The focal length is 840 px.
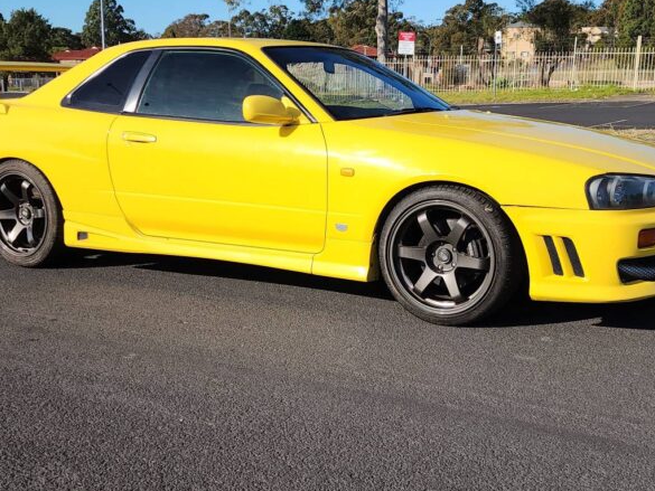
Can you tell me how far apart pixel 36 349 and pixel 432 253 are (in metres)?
1.95

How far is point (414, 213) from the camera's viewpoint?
4184 millimetres

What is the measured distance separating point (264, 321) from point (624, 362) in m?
1.74

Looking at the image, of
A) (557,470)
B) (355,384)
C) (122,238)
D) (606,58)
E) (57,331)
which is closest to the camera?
(557,470)

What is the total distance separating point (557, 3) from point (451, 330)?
49808 millimetres

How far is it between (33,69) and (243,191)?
8.34 ft

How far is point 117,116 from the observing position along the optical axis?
5008mm

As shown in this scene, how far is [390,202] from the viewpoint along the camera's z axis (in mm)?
4278

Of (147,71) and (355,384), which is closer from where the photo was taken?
(355,384)

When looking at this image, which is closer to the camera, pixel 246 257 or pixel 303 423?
pixel 303 423

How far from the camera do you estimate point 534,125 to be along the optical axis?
4.78m

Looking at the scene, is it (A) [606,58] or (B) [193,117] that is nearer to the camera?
(B) [193,117]

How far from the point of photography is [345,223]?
4.33m

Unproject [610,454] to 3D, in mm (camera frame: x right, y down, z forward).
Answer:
(943, 697, 2792)

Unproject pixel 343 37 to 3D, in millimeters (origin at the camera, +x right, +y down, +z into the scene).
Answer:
(1353, -17998, 72807)

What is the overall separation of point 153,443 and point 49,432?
0.40 metres

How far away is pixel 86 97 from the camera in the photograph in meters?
5.21

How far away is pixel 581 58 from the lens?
36.8 m

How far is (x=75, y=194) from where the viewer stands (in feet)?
16.9

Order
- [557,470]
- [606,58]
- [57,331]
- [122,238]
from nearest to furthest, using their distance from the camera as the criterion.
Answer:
[557,470] < [57,331] < [122,238] < [606,58]

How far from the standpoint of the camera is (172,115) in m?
4.85

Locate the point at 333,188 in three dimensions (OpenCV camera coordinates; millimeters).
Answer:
(29, -294, 4326)

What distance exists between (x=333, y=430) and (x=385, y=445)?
0.22 meters
